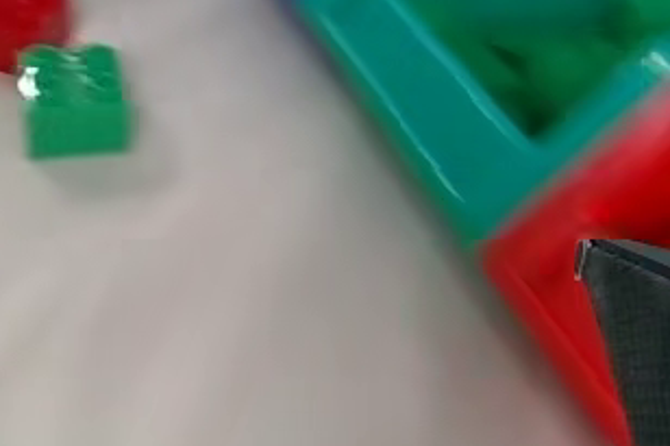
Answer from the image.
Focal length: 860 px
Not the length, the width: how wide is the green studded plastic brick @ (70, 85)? Somewhere near 3.0 centimetres.
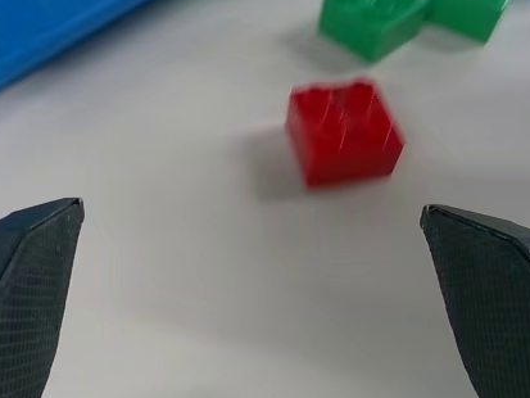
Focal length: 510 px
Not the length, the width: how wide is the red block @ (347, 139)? Somewhere near 3.7 centimetres.
